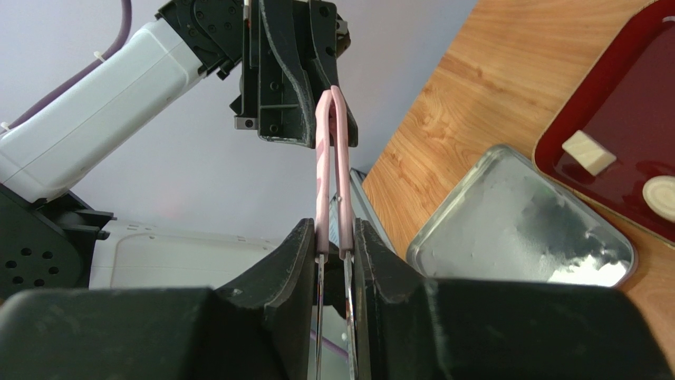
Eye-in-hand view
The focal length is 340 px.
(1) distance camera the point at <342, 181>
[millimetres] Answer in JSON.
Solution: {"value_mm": 157}
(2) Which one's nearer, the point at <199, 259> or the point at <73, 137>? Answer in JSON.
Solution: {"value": "point at <73, 137>"}
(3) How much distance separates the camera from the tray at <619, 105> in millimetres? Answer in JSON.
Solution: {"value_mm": 284}
